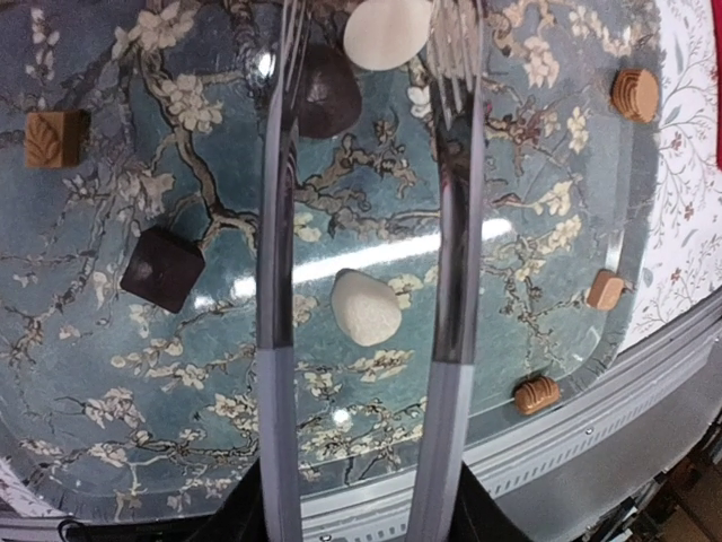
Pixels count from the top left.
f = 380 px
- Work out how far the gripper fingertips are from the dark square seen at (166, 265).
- It measures 9.6 centimeters.
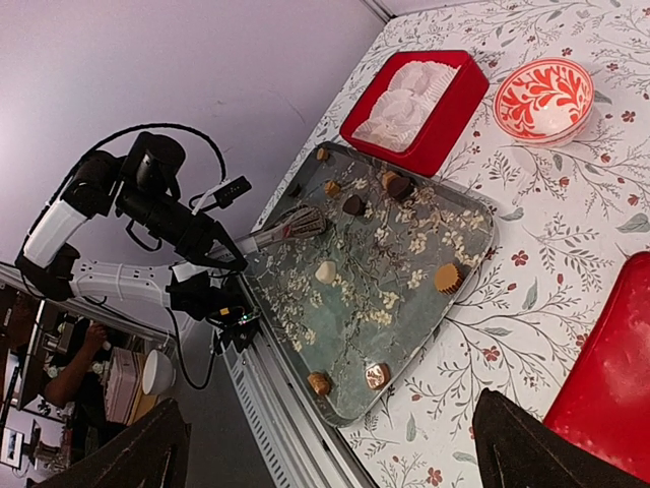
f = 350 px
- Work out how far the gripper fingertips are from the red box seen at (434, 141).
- It measures 38.5 centimeters.
